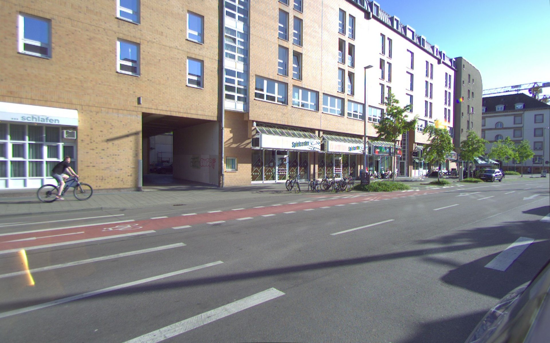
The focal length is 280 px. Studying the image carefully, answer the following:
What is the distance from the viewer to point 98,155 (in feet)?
47.8

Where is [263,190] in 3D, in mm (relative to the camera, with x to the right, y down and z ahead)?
(-468, 1362, 17798)

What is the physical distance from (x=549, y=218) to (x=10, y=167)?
66.3 feet

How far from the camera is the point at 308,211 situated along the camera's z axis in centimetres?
1005

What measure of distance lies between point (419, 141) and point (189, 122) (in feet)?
110

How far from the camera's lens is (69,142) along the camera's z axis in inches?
549

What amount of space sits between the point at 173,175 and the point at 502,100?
86.8 meters

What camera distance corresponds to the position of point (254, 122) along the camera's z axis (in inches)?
826

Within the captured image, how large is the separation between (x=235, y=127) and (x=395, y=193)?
11.6m

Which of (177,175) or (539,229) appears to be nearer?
(539,229)

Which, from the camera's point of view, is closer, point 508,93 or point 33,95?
point 33,95

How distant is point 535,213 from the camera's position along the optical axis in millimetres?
9292

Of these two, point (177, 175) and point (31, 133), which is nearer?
point (31, 133)

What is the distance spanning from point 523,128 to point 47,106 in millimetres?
91941

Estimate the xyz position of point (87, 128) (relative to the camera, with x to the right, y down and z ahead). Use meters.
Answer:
(-9.22, -1.91, 14.24)

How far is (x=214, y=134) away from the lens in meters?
19.7

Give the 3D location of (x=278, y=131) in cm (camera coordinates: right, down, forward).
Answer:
(59, -274, 2222)

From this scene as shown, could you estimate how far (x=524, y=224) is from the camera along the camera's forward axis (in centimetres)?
741

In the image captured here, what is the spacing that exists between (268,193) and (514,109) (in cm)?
8265

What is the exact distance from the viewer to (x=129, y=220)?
821cm

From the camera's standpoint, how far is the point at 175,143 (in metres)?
25.1

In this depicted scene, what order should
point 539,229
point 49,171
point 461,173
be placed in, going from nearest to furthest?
point 539,229 → point 49,171 → point 461,173

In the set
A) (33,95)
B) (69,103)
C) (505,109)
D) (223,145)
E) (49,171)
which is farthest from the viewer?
(505,109)
